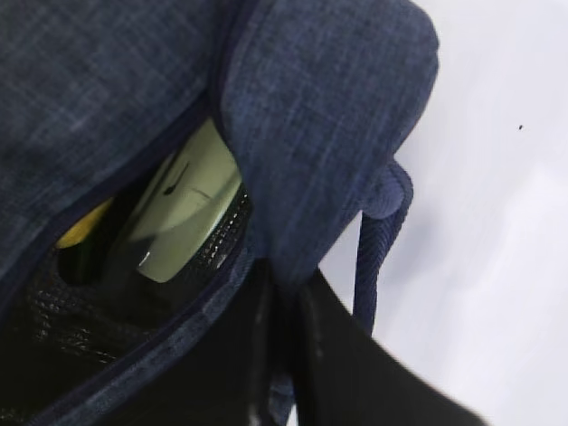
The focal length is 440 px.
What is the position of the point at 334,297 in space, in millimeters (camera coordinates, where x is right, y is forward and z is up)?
(11, 96, -18)

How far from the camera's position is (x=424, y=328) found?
1.055 ft

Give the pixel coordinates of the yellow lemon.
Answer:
(80,232)

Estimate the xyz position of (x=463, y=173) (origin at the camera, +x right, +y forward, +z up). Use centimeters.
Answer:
(13.0, 32.2, 2.9)

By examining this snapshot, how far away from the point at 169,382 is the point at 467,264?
29.8cm

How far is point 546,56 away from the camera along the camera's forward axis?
32.8cm

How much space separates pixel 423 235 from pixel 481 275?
0.053 metres

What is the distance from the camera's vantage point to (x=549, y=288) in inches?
13.22

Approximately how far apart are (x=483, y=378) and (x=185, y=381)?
1.053 ft

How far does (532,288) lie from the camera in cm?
33.4

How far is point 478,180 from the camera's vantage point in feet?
1.064

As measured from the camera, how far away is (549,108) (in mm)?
331

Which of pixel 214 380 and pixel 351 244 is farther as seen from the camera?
pixel 351 244

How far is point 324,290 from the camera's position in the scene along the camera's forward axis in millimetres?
98

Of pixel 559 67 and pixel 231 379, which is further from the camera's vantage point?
pixel 559 67

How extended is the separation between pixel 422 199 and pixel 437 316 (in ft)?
0.277

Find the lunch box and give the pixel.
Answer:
(188, 207)

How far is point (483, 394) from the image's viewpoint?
33.0 centimetres
